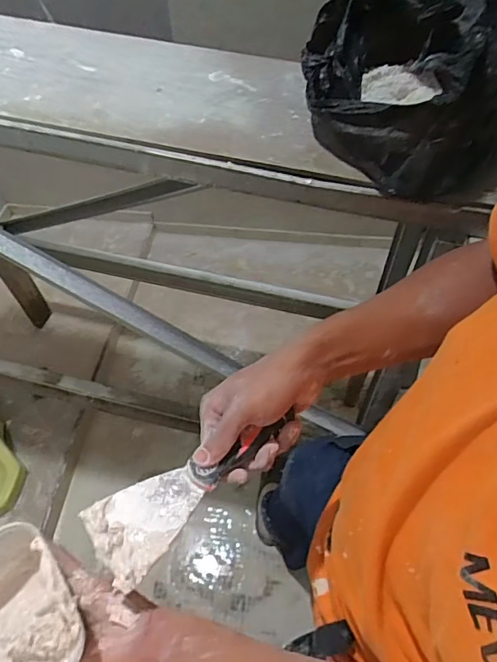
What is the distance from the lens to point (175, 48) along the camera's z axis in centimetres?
66.5

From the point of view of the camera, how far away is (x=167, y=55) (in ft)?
2.152

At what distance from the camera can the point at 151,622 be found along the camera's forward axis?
1.265ft

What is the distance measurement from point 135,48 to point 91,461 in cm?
112.2

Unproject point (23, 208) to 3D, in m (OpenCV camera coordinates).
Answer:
(-0.911, -0.496, 1.957)

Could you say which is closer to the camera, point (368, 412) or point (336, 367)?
point (336, 367)

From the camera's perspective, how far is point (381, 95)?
24.23 inches

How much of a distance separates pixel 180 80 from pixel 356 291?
1.414 metres

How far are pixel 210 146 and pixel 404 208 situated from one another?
240mm

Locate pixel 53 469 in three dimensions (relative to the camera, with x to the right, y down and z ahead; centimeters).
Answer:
(-54.0, 38.2, 136.3)

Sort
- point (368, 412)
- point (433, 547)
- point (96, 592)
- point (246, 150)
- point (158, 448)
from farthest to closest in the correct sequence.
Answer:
point (158, 448), point (368, 412), point (246, 150), point (96, 592), point (433, 547)

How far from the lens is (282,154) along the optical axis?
0.581 m

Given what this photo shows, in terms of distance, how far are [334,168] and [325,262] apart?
1.388m

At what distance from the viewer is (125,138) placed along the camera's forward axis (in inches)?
22.93

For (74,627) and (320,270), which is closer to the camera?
(74,627)

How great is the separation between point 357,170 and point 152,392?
3.885ft

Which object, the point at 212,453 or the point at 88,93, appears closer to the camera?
the point at 212,453

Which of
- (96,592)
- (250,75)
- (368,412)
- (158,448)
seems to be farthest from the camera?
(158,448)

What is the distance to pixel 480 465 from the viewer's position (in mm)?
301

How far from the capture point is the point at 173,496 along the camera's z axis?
0.413 m

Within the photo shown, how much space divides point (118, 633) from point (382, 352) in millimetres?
317

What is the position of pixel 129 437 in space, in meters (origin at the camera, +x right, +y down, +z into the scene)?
(-0.363, 0.324, 1.504)

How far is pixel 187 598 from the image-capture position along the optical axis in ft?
4.205
